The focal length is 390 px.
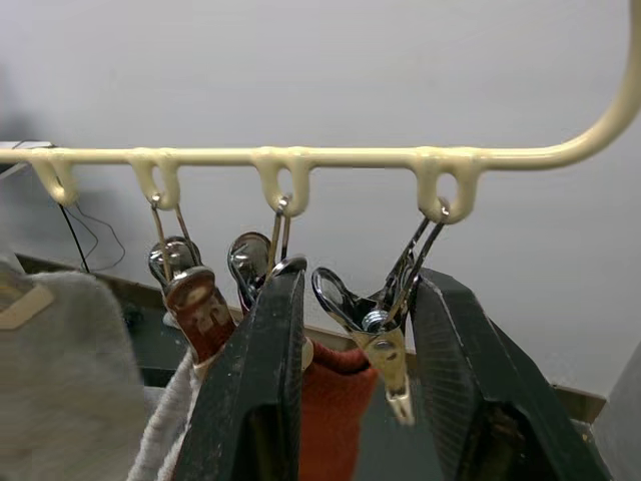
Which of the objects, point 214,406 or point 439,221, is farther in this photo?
point 439,221

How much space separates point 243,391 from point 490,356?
4.2 centimetres

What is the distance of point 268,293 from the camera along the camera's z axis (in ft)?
0.275

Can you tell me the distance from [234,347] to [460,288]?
4.8 centimetres

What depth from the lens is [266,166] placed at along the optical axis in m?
0.107

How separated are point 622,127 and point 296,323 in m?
0.073

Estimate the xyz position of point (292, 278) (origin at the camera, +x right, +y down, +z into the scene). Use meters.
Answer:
(-0.007, 0.009, 0.090)

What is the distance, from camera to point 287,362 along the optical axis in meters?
0.067

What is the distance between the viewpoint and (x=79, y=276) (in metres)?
0.165

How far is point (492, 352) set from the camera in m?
0.068

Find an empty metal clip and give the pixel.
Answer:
[378, 331]

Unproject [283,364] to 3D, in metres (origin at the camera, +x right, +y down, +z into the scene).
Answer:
(-0.006, 0.021, 0.066)

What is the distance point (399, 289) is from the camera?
0.336 feet

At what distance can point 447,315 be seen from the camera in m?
0.076

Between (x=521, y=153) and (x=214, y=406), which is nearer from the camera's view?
(x=214, y=406)

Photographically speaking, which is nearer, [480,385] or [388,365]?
[480,385]

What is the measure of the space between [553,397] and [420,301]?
35mm

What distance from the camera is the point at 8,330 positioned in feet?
0.480
